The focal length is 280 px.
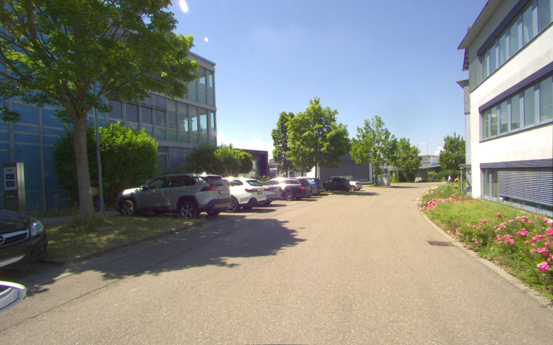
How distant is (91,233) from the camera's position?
700 cm

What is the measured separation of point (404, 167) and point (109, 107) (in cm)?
6048

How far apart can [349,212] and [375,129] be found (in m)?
30.9

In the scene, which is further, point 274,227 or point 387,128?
point 387,128

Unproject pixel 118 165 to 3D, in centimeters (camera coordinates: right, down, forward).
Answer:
(-761, -59, 1359)

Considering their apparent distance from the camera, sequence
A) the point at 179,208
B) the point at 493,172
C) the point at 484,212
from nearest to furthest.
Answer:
the point at 484,212 → the point at 179,208 → the point at 493,172

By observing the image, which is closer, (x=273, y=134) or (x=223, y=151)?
(x=223, y=151)

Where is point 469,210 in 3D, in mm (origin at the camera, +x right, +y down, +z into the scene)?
(5705, 945, 8378)

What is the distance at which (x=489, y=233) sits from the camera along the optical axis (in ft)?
19.4

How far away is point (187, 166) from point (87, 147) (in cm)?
1204

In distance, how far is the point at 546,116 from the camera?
10612 millimetres

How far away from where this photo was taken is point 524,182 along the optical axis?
1204 centimetres

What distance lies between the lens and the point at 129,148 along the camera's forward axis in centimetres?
1370

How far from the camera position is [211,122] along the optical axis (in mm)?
27006

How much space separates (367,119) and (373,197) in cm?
2155

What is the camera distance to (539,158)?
421 inches

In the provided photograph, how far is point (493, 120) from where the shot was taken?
50.9 ft

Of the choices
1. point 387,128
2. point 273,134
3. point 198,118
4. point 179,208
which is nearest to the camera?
point 179,208

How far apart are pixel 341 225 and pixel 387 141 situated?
3301 centimetres

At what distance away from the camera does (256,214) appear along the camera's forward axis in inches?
461

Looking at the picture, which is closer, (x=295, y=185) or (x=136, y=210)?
(x=136, y=210)

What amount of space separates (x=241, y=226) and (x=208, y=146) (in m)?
13.4

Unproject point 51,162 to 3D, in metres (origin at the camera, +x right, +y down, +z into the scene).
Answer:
(-11.65, -0.77, 14.65)
